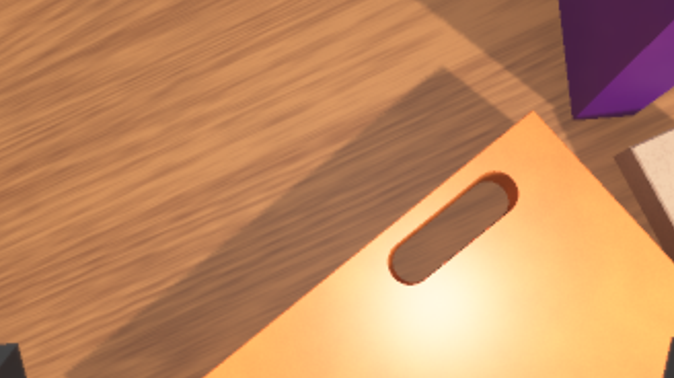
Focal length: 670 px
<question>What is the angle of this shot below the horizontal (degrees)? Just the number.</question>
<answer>80</answer>
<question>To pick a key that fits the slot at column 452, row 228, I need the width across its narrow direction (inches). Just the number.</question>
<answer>0.7</answer>
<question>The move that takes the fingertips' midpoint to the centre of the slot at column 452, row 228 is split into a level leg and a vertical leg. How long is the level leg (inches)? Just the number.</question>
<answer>1.2</answer>
